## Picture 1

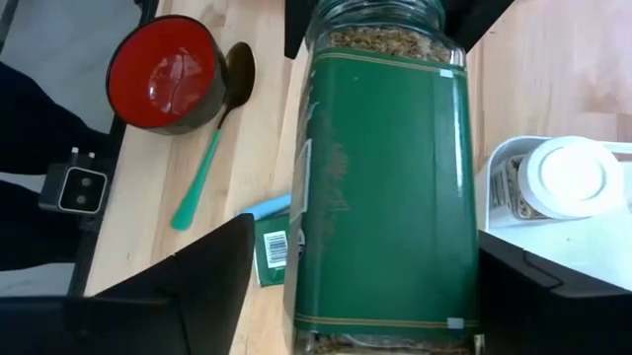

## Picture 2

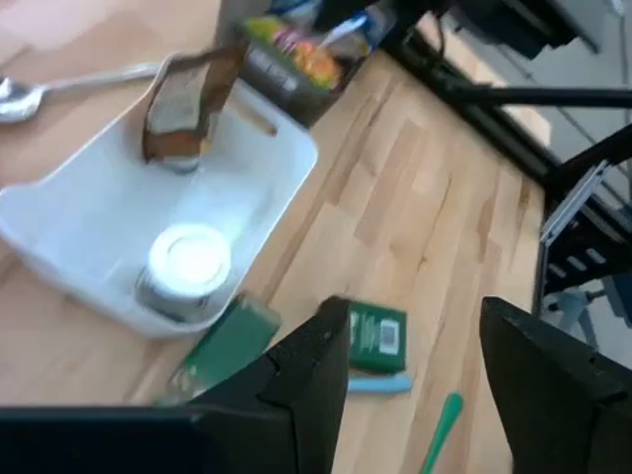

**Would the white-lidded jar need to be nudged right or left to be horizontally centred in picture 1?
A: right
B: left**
B

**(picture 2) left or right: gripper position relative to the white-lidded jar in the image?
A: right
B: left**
A

